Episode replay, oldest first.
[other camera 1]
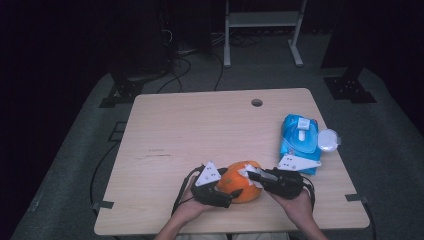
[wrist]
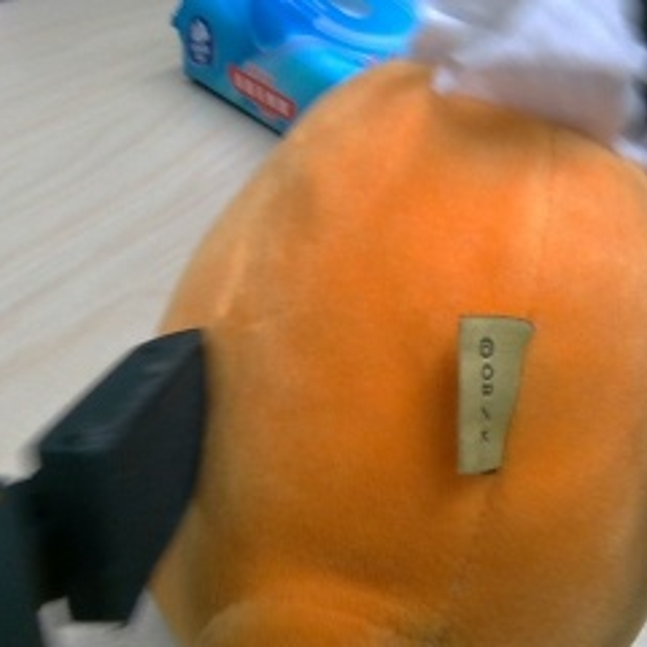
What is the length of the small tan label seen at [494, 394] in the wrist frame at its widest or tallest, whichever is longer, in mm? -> 20
